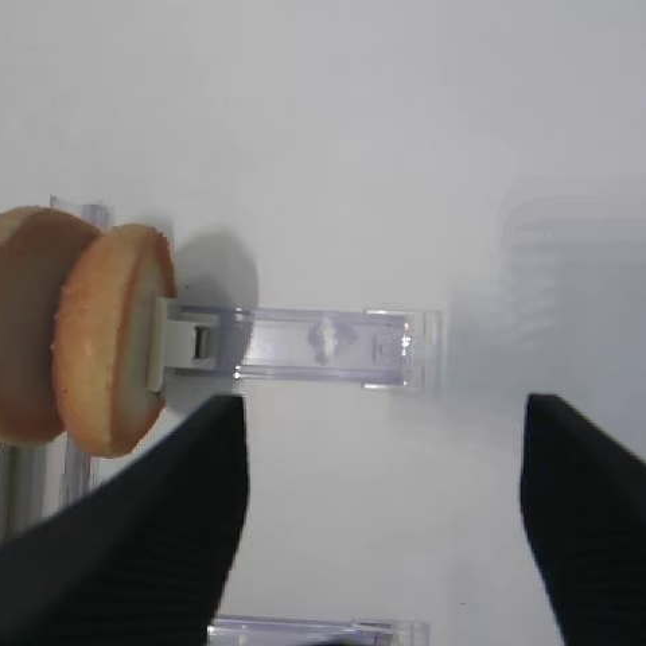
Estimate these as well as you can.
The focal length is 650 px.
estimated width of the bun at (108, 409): 1.4 inches.
